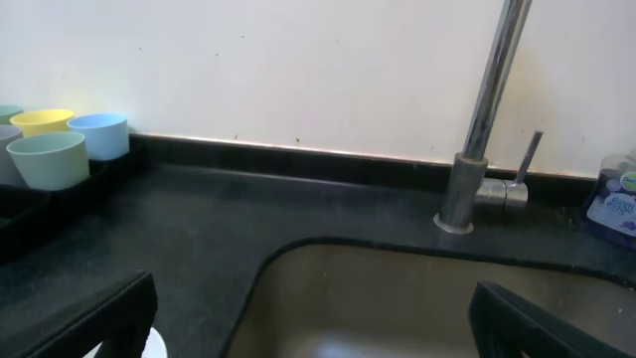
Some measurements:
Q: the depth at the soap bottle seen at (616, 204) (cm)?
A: 38.7 centimeters
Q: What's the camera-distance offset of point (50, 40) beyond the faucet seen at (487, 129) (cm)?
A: 12.6 centimeters
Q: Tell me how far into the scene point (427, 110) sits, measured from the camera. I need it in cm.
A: 45.7 centimeters
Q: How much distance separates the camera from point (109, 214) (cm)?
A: 40.0 centimeters
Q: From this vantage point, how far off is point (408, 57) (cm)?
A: 43.1 centimeters
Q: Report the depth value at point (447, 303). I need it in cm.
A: 34.4 centimeters
